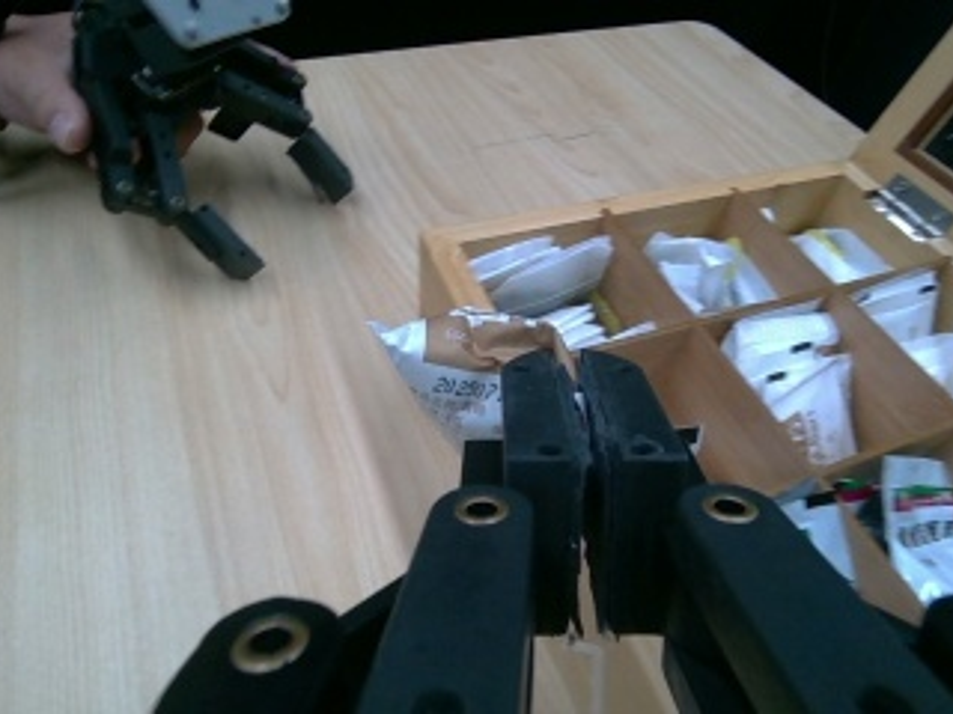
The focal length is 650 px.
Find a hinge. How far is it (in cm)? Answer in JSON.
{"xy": [906, 206], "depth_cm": 30.9}
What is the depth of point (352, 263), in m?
0.353
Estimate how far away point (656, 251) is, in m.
0.296
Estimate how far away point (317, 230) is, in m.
0.368
